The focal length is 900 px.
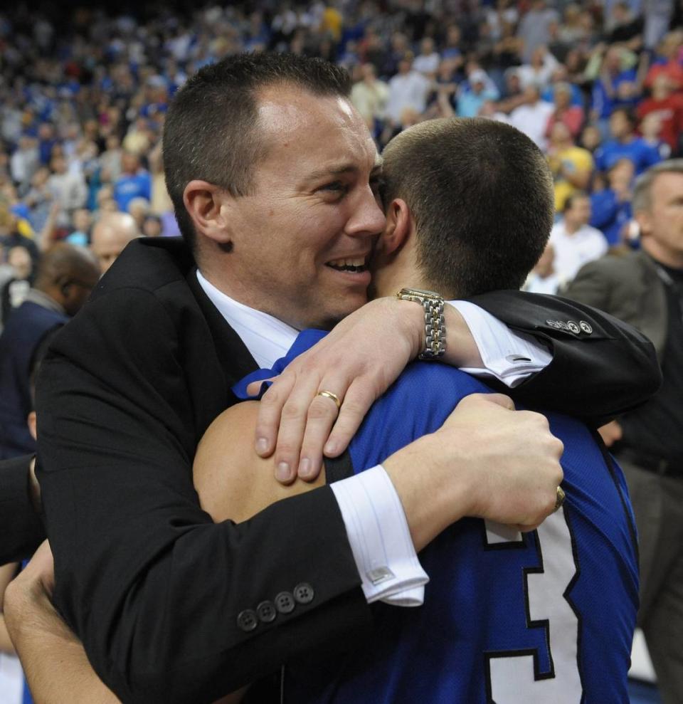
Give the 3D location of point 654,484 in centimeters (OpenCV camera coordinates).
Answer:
(118, 50, 341)

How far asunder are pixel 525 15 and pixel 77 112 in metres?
8.90

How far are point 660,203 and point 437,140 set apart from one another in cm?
254

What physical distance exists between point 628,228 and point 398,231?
6.55 m

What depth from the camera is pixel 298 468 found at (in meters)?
1.13

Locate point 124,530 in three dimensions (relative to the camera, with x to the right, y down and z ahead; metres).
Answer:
(-0.26, 0.21, 1.08)

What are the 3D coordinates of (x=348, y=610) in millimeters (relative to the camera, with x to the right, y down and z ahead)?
(9, 302, 1058)

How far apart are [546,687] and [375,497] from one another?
15.1 inches

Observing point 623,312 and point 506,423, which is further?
point 623,312

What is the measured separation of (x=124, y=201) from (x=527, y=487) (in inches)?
446

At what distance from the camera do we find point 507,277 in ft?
5.09

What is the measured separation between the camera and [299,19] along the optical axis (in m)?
16.3

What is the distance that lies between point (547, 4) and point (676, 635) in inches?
430

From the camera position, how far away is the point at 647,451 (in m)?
3.42

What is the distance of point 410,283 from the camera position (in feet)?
5.00

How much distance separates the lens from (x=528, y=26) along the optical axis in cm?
1206

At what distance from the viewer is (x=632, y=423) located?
342 centimetres

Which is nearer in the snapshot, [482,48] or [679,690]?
[679,690]

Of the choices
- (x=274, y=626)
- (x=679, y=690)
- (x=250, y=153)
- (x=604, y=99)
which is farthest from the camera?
(x=604, y=99)

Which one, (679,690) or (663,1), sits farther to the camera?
(663,1)

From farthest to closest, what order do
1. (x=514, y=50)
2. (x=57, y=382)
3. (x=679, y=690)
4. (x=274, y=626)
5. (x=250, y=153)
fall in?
(x=514, y=50) > (x=679, y=690) > (x=250, y=153) > (x=57, y=382) > (x=274, y=626)

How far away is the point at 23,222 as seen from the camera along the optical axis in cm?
1231

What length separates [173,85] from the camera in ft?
54.7
